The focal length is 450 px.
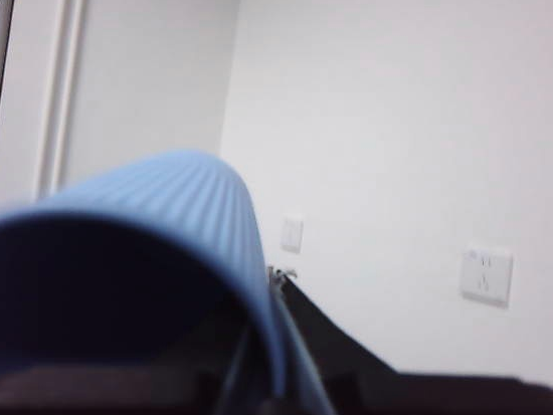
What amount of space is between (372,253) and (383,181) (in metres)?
0.160

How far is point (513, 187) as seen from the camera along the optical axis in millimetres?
792

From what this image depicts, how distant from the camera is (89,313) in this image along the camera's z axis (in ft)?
0.516

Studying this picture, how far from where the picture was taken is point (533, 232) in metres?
0.764

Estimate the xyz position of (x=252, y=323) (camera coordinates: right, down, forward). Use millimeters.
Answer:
(-5, 25, 100)

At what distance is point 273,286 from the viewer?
0.119 metres

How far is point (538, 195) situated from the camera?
761 mm

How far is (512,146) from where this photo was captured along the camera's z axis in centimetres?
79.6

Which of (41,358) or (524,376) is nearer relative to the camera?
(41,358)

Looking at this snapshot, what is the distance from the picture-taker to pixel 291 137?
117.3cm

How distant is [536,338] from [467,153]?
337 mm

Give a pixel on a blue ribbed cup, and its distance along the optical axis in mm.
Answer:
(184, 198), 119 mm

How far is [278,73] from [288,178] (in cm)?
28.6

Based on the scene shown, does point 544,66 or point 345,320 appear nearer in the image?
point 544,66

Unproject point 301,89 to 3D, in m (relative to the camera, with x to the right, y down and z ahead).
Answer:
(0.063, -0.301, 1.151)

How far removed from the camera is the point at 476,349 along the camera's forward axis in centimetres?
82.9

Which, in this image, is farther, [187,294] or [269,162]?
[269,162]

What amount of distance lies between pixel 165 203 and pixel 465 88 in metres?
0.879
